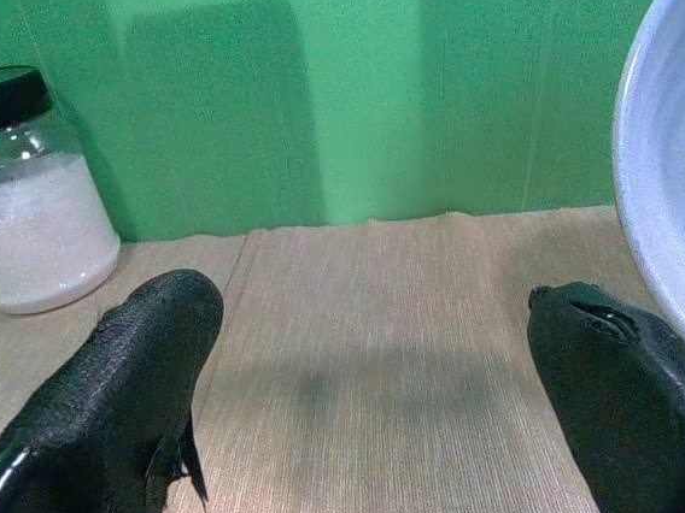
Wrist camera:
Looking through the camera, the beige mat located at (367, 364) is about 285mm away.
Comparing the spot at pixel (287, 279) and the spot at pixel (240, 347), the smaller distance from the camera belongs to the spot at pixel (240, 347).
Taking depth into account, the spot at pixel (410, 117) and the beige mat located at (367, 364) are 192mm apart.
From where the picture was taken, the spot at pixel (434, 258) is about 364mm away.
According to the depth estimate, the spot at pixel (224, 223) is 424mm from the camera.
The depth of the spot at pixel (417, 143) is 382mm.
